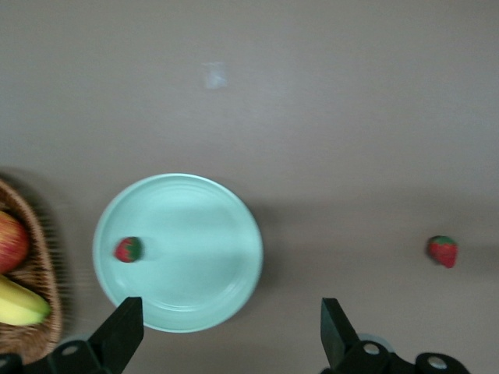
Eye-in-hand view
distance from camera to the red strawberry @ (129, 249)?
0.353 m.

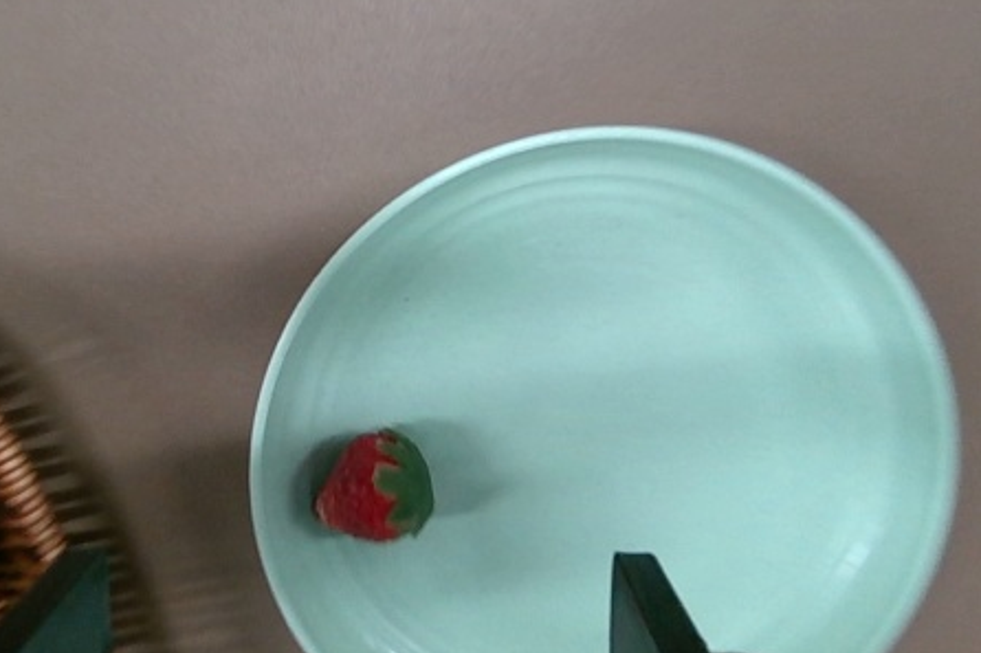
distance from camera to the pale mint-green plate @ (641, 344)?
0.255 m.

